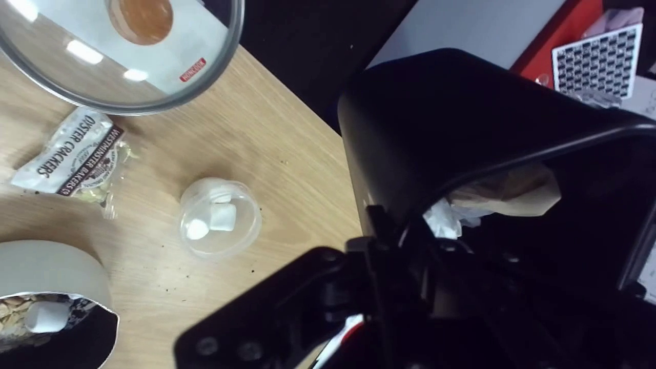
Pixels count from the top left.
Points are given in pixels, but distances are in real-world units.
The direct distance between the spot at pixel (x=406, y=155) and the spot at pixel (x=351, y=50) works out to 54.1 inches.
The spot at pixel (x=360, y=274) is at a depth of 4.8 inches.
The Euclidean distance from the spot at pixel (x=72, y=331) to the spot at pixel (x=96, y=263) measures 4.2 inches.
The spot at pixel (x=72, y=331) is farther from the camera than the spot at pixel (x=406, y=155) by 11.4 inches.
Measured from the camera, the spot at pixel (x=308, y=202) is 22.4 inches away.
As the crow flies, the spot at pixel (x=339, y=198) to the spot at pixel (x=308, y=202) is 2.3 inches.
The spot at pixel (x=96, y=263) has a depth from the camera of 16.3 inches.
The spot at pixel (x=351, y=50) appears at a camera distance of 56.5 inches.
